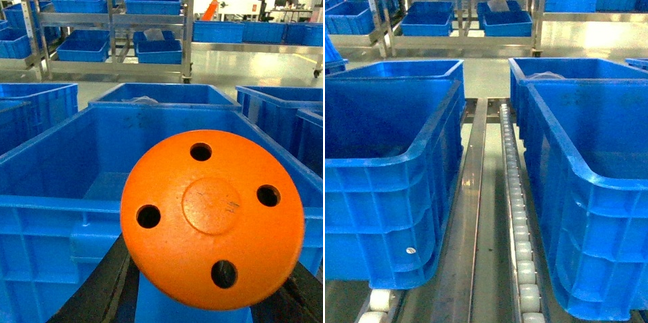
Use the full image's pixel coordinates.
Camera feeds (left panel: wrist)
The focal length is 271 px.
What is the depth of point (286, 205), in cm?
6.3
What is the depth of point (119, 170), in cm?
62.4
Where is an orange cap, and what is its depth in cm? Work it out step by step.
Position in the image: (211, 218)
Endpoints: (121, 220), (303, 220)
Size in the image = 303 − 121 = 182 px
True size ≈ 4.4 cm
Distance = focal length × true size / size in the image = 271 × 4.4 / 182 = 6.6 cm
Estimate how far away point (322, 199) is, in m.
0.222
